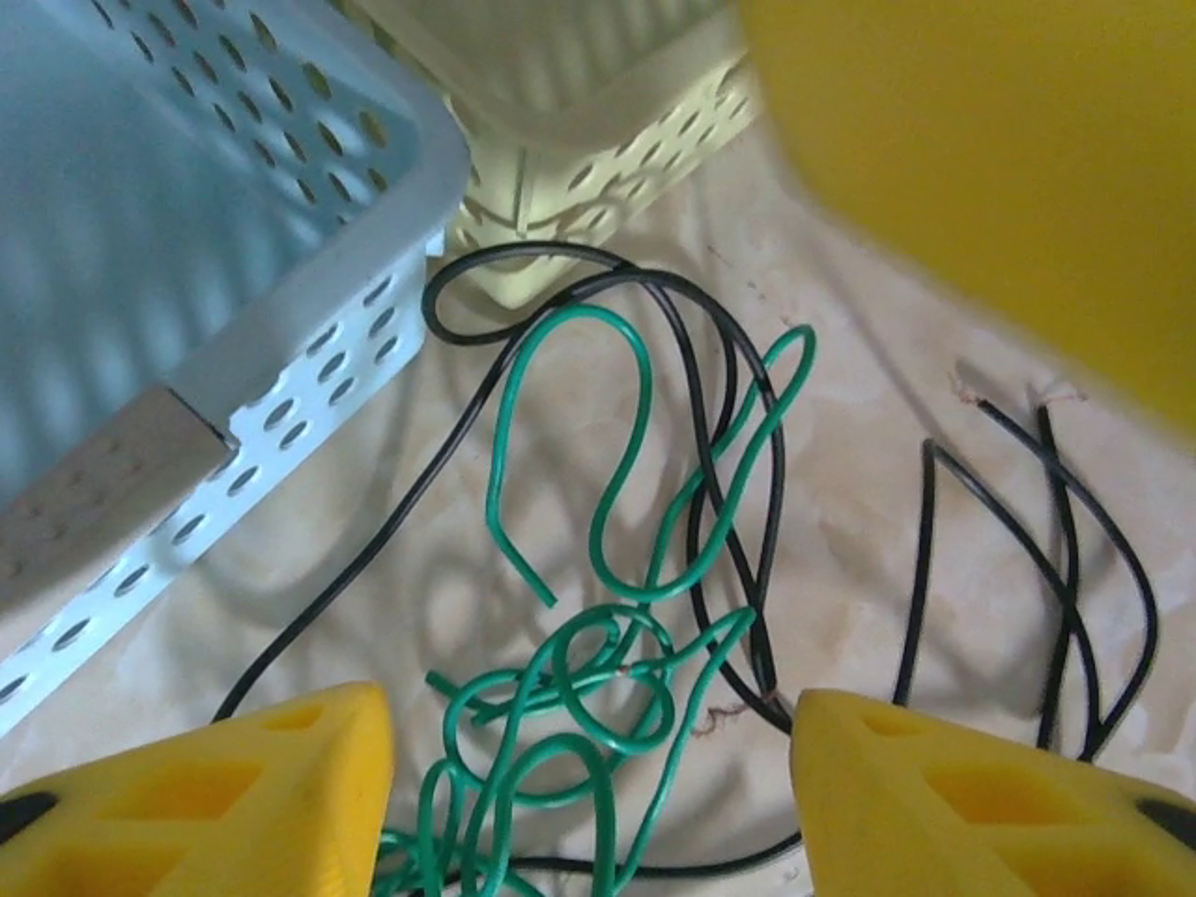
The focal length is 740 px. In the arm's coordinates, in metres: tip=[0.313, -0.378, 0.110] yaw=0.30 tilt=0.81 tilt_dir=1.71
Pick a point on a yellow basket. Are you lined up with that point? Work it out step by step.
Yellow basket: pixel (587, 103)
Spot straight below the gripper: (531, 719)
Offset right in the picture ≈ -0.001 m
Offset up in the picture ≈ 0.102 m
Picture right, in the arm's axes = (cos(yaw), sin(yaw)) = (cos(0.30), sin(0.30)) = (0.955, 0.296)
Picture up, in the arm's axes = (-sin(yaw), cos(yaw)) = (-0.296, 0.955)
Move = offset right · picture right + offset up · picture up = -0.001 · (0.955, 0.296) + 0.102 · (-0.296, 0.955) = (-0.031, 0.097) m
Target = tip + move = (0.313, -0.378) + (-0.031, 0.097) = (0.282, -0.281) m
Distance to move = √((-0.031)² + 0.097²) = 0.102 m
Lined up (within 0.02 m)? 0.102 ≥ 0.02, so no
